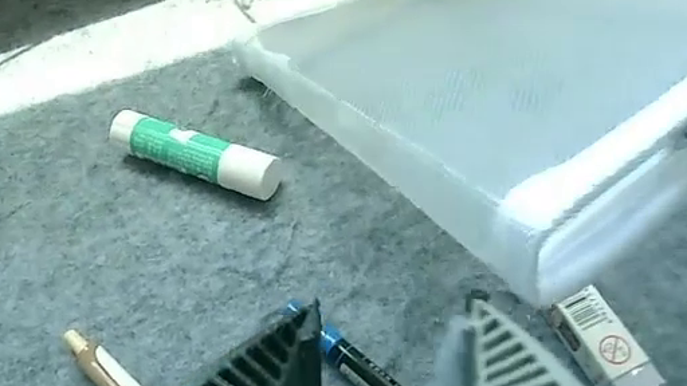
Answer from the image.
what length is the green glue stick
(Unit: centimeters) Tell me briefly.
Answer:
I'd say 8.3 cm.
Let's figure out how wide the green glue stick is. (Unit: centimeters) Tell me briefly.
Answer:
That'd be about 1.9 cm.
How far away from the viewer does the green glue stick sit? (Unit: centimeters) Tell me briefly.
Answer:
The green glue stick sits about 26.0 cm away.
